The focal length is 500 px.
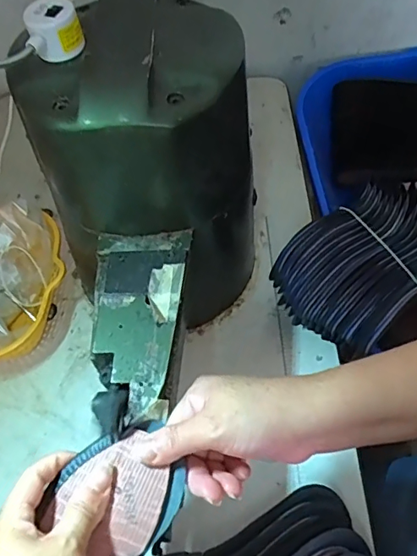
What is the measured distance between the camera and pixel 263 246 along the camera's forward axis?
2.189ft

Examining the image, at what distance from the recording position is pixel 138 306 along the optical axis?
16.65 inches

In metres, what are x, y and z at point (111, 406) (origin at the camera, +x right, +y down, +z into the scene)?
(-0.070, 0.091, 0.366)

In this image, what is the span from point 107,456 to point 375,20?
0.779 meters

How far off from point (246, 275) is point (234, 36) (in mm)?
314

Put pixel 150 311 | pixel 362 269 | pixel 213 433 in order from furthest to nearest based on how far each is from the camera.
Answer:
pixel 362 269, pixel 150 311, pixel 213 433

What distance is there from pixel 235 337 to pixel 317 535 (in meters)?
0.219

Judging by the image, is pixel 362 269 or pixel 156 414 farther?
pixel 362 269

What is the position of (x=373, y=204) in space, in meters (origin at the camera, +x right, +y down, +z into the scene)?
(0.199, -0.090, 0.597)

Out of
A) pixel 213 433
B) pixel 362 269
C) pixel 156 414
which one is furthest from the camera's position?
pixel 362 269

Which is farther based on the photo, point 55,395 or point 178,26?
point 55,395

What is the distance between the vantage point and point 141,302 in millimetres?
424

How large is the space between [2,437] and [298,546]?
32.6 cm

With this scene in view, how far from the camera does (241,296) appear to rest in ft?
2.069

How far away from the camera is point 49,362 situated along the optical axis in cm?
60.1

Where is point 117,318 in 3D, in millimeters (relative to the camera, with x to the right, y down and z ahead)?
(-76, 33, 419)

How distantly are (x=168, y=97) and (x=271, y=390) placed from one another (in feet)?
0.732

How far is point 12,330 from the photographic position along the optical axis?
23.65 inches

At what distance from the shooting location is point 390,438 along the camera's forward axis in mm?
347

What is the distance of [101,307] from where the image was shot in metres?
0.424

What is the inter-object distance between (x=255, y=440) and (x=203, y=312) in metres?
0.291

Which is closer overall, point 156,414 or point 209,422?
point 209,422

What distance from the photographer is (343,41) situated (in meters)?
0.863
